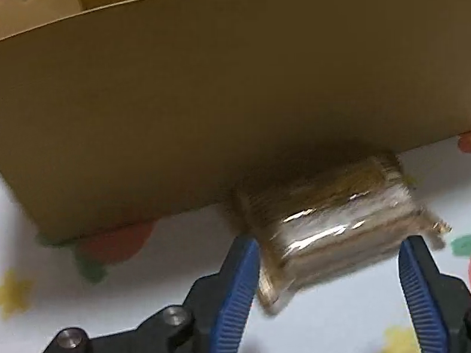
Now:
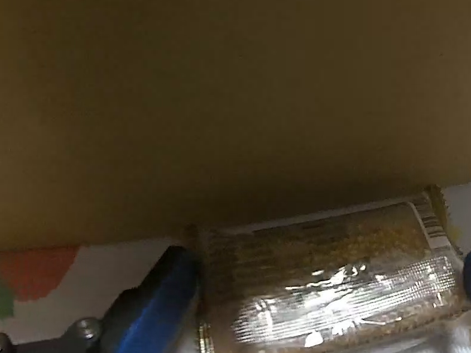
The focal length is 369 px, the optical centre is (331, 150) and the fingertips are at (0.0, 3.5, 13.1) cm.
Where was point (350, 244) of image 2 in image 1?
[338, 181]
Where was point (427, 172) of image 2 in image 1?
[382, 138]
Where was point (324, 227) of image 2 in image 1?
[319, 175]
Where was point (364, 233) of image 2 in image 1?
[346, 174]
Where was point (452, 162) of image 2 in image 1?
[399, 130]
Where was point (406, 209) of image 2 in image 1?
[371, 161]
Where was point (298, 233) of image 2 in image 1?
[304, 180]
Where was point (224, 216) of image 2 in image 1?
[252, 180]
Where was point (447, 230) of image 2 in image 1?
[402, 173]
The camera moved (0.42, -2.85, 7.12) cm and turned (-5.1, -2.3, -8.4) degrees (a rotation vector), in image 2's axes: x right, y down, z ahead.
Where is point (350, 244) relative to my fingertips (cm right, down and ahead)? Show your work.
Match in image 1: (338, 181)
Lens distortion: small
Without the rotation = (338, 181) rotated by (5.1, 2.3, 8.4) degrees = (351, 150)
Disparity in y = 150 - 244 = -94 px
Pixels from centre = 150 - 150 = 0 px
Depth = (focal length · move down - pixels from centre · move ahead) / disparity = (369 · (-2.85) - 0 · 7.12) / (-94) = (-1051.65 - 0) / (-94) = -1051.65 / (-94) = 11.2 cm
Right of the camera = (x - centre x) · depth / focal length = (350 - 331) · 11.2 / 369 = 0.6 cm
Down from the camera = (y - centre y) · depth / focal length = (244 - 150) · 11.2 / 369 = 2.9 cm
From the fingertips = (right, down, depth) - fingertips = (0.6, 2.9, 11.2) - (0.0, 3.5, 13.1) = (0.6, -0.6, -1.9) cm
Would closing now pinch that exact spot? maybe
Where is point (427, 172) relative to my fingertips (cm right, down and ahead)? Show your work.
Match in image 1: (382, 138)
Lens distortion: small
Without the rotation = (382, 138) rotated by (5.1, 2.3, 8.4) degrees = (401, 114)
Disparity in y = 114 - 172 = -58 px
Pixels from centre = 114 - 150 = -36 px
Depth = (focal length · move down - pixels from centre · move ahead) / disparity = (369 · (-2.85) - (-36) · 7.12) / (-58) = (-1051.65 - (-256.32)) / (-58) = -795.33 / (-58) = 13.7 cm
Right of the camera = (x - centre x) · depth / focal length = (427 - 331) · 13.7 / 369 = 3.6 cm
Down from the camera = (y - centre y) · depth / focal length = (172 - 150) · 13.7 / 369 = 0.8 cm
From the fingertips = (right, down, depth) - fingertips = (3.6, 0.8, 13.7) - (0.0, 3.5, 13.1) = (3.6, -2.7, 0.6) cm
Would closing now pinch that exact spot? no
